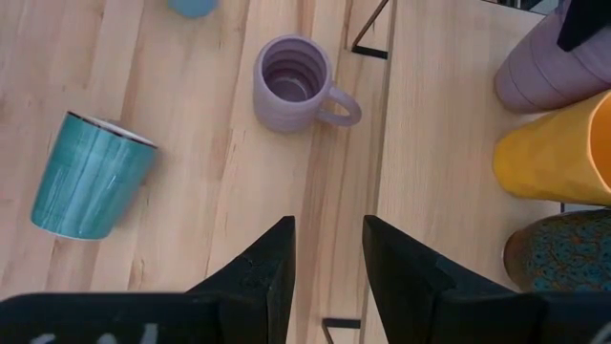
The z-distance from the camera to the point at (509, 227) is thirty-one centimetres.
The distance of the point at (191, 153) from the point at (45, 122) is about eighteen centimetres.
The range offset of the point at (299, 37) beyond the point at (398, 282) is twenty-six centimetres.
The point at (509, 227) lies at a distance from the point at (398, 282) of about thirty centimetres.
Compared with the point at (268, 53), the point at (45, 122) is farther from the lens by five centimetres.
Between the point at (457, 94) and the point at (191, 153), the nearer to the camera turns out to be the point at (457, 94).
